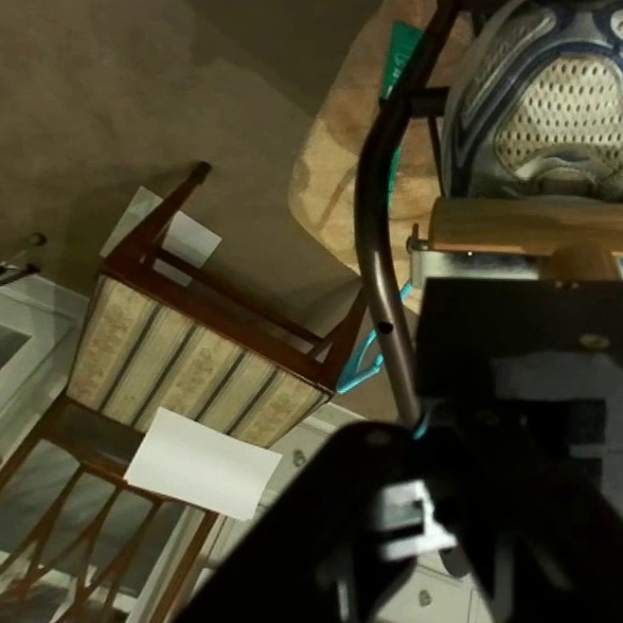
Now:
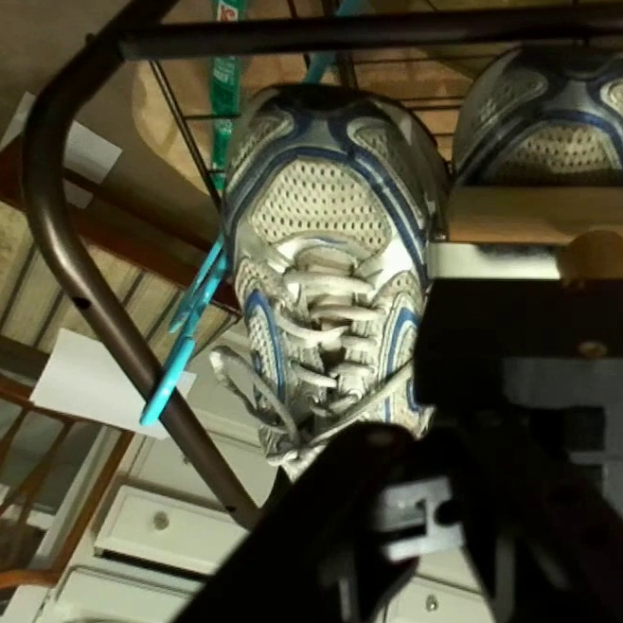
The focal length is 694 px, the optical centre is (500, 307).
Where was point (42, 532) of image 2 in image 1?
[124, 616]
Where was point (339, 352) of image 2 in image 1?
hidden
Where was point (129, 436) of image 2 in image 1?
[212, 517]
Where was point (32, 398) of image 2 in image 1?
[126, 476]
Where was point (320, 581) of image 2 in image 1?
on the gripper
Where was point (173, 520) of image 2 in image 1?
hidden
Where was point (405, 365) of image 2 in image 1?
out of view
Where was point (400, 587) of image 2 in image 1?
on the gripper
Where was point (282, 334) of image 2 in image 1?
hidden
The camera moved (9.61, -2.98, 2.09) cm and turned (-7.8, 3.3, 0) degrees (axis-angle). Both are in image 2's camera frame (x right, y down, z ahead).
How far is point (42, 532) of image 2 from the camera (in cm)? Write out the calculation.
Match in image 1: (124, 616)
Lens distortion: small
Without the rotation = (124, 616) rotated by (7.8, -3.3, 0) degrees = (91, 517)
Disparity in x = 91 - 42 = 49 px
Pixels from centre = 91 - 500 = -409 px
Depth = (focal length × move right - pixels from centre × move ahead) / disparity = (694 × 9.61 - (-409) × 2.09) / 49 = (6669.34 - (-854.81)) / 49 = 7524.15 / 49 = 153.6 cm
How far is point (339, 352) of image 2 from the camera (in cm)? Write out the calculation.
Match in image 1: hidden, so can't triangulate
Estimated depth ≈ 33.6 cm
